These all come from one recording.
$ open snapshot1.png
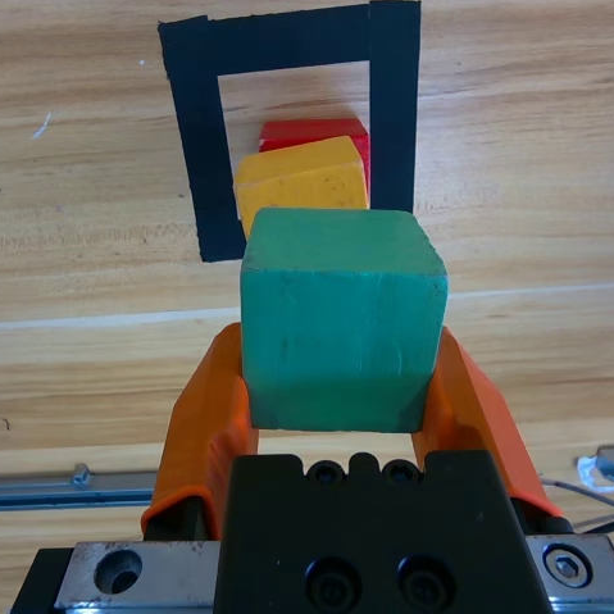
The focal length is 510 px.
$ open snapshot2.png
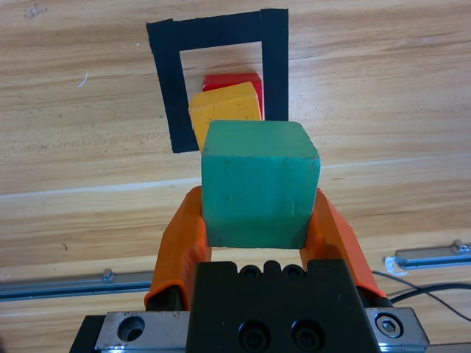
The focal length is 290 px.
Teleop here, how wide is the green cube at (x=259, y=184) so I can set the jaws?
Roughly 0.040 metres.
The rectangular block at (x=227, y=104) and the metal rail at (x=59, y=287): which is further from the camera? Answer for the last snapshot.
The metal rail.
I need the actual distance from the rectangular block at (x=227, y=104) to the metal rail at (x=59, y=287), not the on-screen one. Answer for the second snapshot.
Roughly 0.297 metres.
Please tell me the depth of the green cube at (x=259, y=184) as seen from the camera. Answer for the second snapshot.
Roughly 0.100 metres.
